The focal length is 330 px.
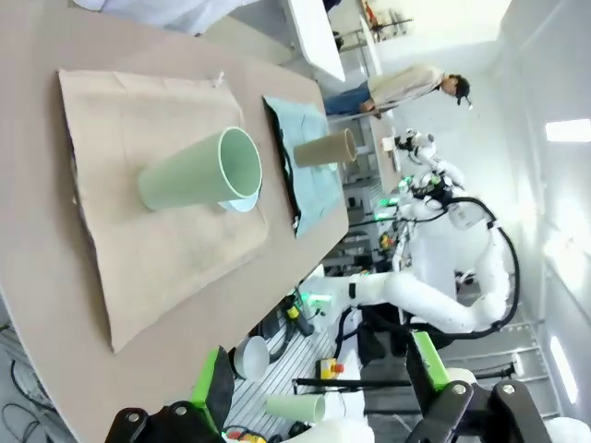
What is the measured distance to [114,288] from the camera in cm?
36.9

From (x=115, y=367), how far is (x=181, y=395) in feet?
0.43

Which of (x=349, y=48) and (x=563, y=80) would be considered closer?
(x=563, y=80)

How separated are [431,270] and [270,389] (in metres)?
2.12

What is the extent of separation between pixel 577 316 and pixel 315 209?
12.101ft

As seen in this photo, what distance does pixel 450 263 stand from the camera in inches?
104.05

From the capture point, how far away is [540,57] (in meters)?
2.66

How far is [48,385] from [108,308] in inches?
4.87

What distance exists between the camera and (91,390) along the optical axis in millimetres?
314

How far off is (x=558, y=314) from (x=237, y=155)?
177.16 inches

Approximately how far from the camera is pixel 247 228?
25.39 inches

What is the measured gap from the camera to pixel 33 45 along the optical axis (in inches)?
10.69

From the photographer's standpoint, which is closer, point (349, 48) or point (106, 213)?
point (106, 213)

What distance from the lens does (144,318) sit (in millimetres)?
414

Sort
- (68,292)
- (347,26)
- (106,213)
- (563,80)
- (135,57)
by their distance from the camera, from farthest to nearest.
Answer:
(347,26)
(563,80)
(135,57)
(106,213)
(68,292)

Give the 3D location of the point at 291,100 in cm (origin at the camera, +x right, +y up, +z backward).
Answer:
(-1.1, 37.3, -94.5)

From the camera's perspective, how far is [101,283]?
35.9cm

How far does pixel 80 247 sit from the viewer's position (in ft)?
1.11

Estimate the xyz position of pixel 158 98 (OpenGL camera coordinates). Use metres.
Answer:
(-0.214, 0.201, -0.471)

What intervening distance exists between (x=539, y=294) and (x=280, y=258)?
14.974ft

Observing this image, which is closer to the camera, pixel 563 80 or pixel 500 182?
pixel 563 80

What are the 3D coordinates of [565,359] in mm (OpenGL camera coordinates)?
(3199, -1573, -2804)

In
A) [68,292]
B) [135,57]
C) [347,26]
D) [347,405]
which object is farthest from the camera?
[347,26]
